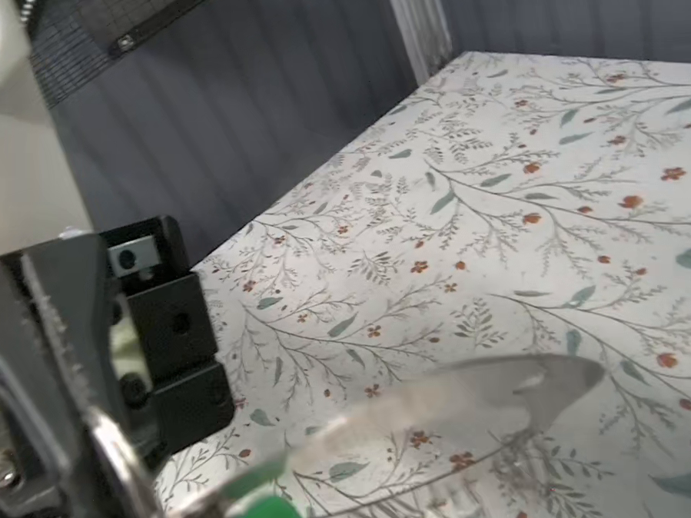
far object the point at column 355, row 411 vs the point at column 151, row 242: The point at column 355, row 411
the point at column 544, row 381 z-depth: 35.6 cm
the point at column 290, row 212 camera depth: 68.7 cm
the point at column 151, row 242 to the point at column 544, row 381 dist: 28.3 cm
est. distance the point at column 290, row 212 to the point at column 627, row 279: 40.0 cm
